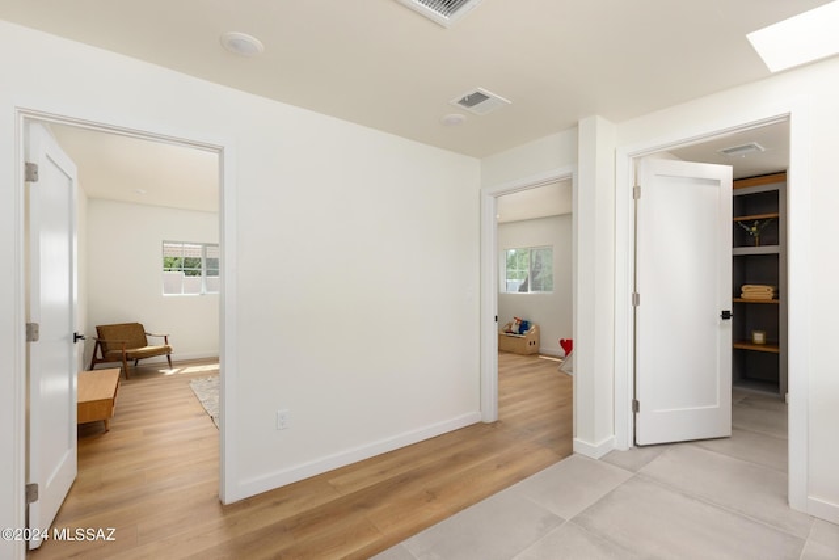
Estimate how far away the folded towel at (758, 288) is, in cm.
443.0
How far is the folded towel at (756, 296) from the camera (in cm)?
440.8
